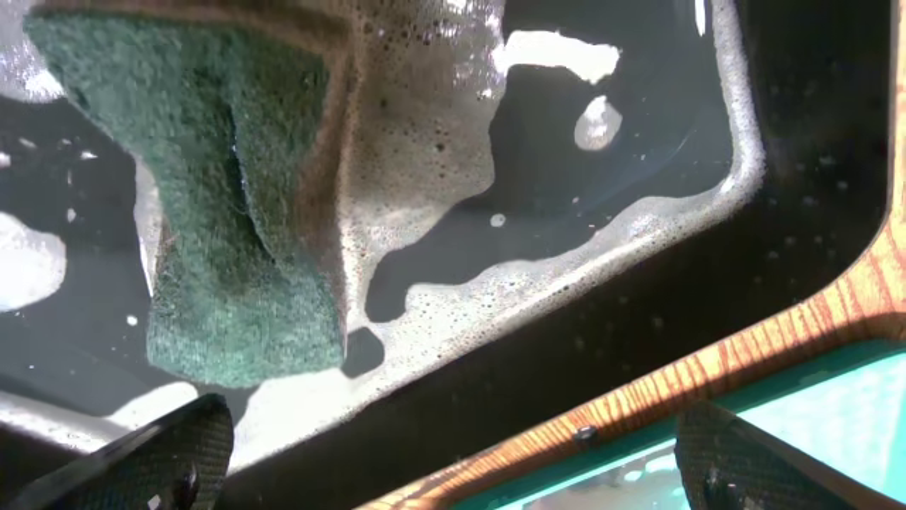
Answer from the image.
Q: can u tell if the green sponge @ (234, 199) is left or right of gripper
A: Left
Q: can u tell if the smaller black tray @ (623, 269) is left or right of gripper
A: Right
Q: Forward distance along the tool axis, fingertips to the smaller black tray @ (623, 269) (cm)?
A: Around 6.6 cm
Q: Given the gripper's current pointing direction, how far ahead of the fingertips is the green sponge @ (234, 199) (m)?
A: Around 0.018 m
